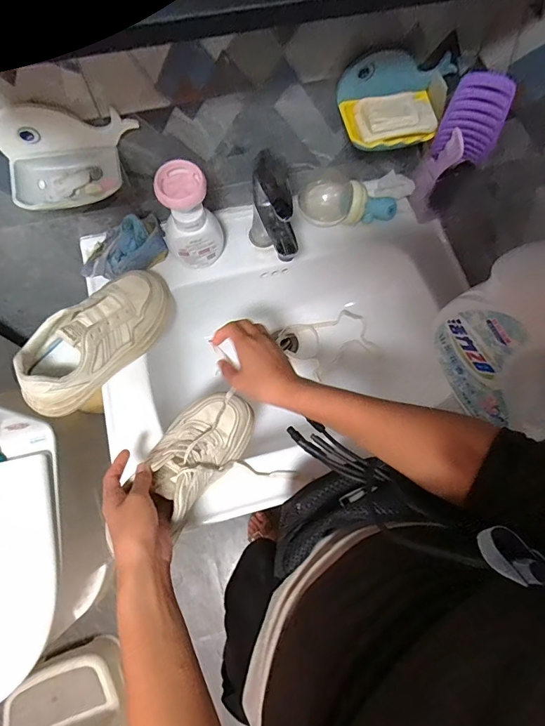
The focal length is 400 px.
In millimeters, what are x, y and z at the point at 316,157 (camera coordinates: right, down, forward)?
(67, -311, 606)

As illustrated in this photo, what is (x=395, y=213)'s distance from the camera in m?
0.658

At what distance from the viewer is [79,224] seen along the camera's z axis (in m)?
0.618

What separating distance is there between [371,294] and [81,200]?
18.73 inches

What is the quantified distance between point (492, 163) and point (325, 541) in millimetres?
525

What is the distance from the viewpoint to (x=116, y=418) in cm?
55.8

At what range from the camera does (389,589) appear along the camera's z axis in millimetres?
302

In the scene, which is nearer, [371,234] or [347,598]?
[347,598]

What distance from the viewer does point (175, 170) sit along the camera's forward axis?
0.510 metres

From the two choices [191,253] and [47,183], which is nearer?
[47,183]

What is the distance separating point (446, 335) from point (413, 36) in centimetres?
37.0

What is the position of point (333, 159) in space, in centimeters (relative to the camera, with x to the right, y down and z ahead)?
(9.6, -32.2, 63.3)

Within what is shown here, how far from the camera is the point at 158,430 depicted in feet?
1.855

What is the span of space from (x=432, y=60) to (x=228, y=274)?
0.404 m

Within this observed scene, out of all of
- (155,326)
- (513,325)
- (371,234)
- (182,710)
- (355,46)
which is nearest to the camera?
(182,710)

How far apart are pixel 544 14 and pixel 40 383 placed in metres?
0.687

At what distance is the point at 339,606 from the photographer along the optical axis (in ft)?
1.046

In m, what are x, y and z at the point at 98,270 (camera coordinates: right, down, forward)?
(-0.260, -0.138, 0.599)

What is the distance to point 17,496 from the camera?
80.0 centimetres

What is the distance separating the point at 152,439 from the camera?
55.7cm

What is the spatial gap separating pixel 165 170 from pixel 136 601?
18.87 inches

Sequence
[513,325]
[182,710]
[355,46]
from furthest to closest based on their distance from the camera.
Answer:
[355,46]
[513,325]
[182,710]

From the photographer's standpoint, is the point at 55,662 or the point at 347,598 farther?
the point at 55,662
